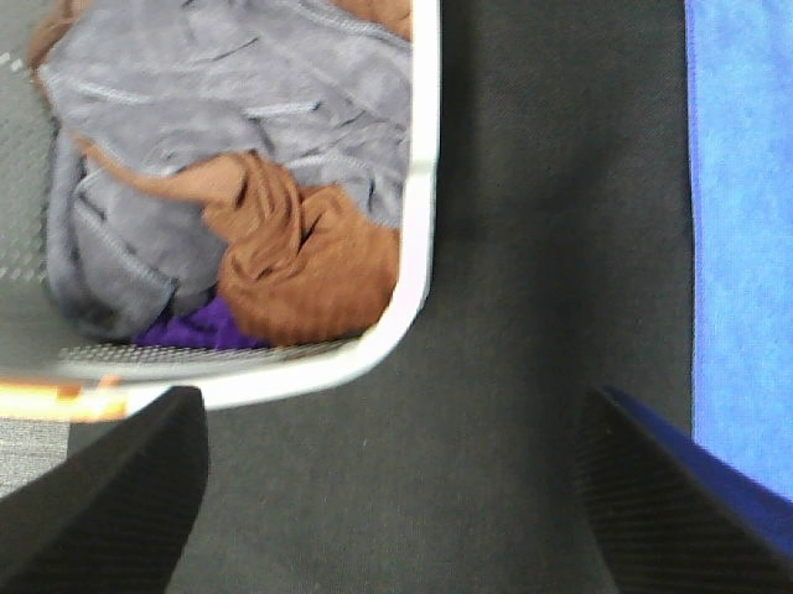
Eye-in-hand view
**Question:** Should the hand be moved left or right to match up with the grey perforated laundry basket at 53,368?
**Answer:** Going by the photo, left.

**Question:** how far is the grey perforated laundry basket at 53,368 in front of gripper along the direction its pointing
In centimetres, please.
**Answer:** 16.0 centimetres.

